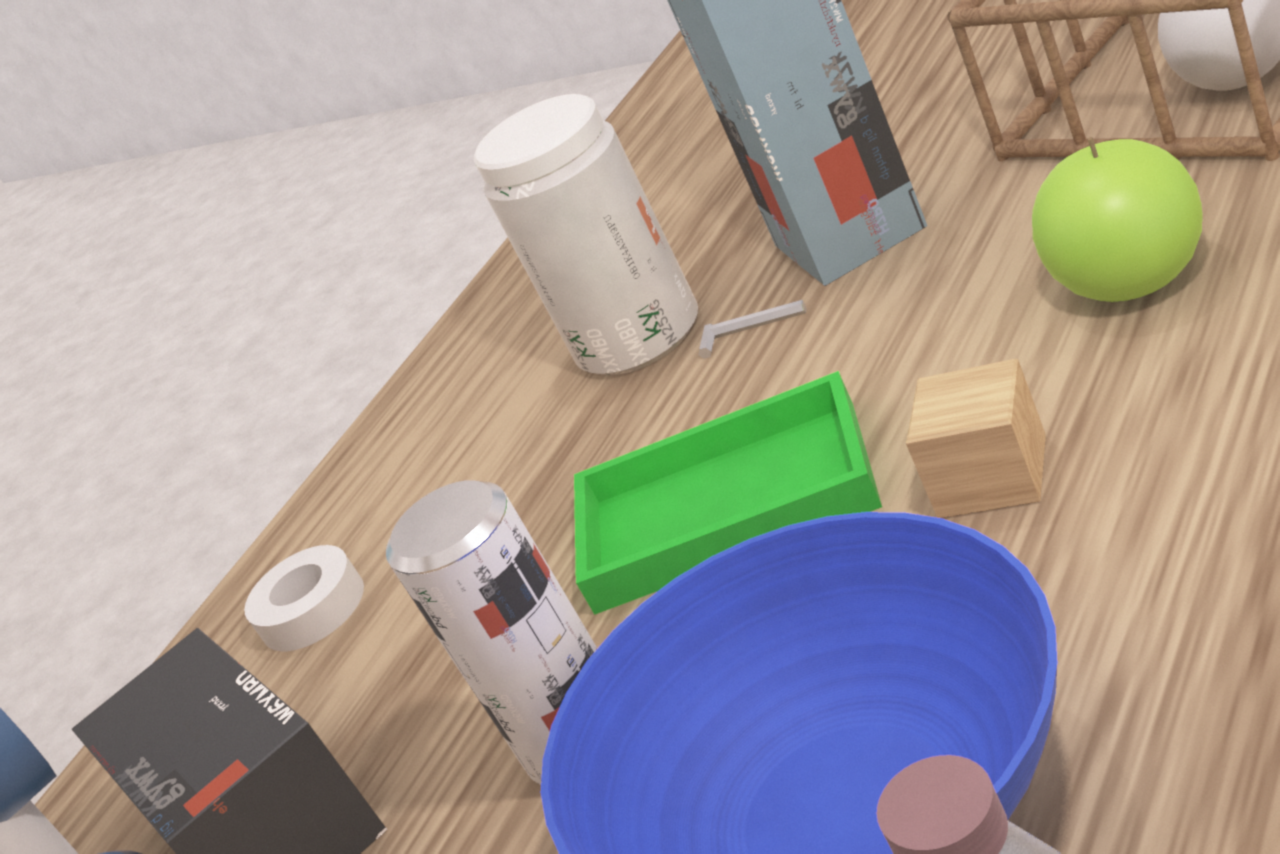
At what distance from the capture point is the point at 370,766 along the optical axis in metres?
0.780

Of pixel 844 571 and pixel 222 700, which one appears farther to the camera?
pixel 222 700

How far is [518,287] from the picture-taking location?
112.4 centimetres

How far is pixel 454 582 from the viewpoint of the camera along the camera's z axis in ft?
2.116

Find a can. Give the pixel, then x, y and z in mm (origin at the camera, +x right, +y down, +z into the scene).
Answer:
(493, 608), at (-57, 71, 654)

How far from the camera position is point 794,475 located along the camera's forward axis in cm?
81.7

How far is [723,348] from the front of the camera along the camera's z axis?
3.110ft

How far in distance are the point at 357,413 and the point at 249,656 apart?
2144 mm

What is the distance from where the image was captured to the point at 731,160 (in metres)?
1.142

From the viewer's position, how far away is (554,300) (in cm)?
94.9

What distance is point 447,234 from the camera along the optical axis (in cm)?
350.1

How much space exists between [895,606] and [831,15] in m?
0.363

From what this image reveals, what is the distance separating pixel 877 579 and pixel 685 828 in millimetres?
124

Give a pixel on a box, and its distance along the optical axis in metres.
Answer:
(225, 761), 0.705 metres

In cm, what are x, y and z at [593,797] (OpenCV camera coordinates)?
(-1.8, 14.0, 63.5)

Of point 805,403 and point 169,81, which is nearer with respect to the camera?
point 805,403

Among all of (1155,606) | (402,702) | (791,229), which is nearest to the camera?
(1155,606)

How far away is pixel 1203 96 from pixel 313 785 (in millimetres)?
614

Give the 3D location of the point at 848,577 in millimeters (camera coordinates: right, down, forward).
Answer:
(84, 60, 677)
